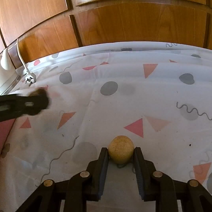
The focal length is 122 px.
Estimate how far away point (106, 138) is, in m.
0.141
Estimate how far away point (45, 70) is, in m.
0.309
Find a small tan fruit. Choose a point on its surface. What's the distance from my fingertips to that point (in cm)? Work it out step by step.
Where the fingertips would meet: at (121, 151), depth ≈ 12.9 cm
Small tan fruit: at (121, 151), depth ≈ 10.9 cm
Ahead = object depth - fingertip depth = 10.9 - 12.9 = -2.0 cm
Right of the fingertips ≈ -0.1 cm
Down from the fingertips ≈ -0.6 cm
Distance = √(ahead² + right² + down²) = √((-2.0)² + (-0.1)² + (-0.6)²) = 2.1 cm
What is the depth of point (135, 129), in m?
0.144
